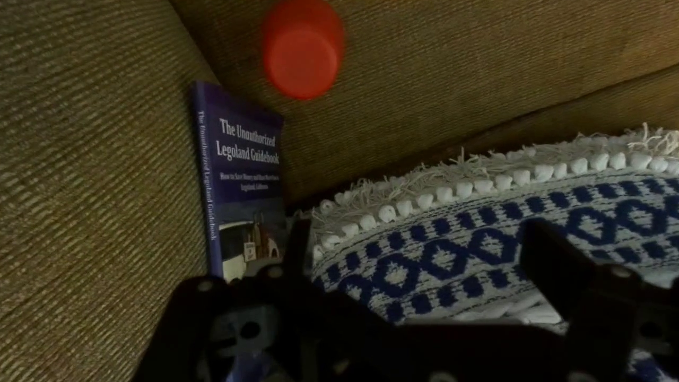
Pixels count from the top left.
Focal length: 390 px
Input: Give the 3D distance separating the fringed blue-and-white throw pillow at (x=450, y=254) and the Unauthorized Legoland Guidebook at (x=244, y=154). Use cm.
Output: 19.3
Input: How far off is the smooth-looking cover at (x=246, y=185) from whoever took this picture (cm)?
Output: 31.5
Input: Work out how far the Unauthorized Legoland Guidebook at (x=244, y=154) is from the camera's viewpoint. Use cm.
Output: 31.7
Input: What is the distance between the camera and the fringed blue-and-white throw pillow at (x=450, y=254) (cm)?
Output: 33.3
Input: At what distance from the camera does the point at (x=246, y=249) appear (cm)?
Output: 30.2
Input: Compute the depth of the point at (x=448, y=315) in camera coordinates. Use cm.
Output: 29.7
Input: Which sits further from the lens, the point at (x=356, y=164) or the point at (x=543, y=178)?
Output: point at (x=356, y=164)
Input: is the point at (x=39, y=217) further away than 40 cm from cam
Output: No.
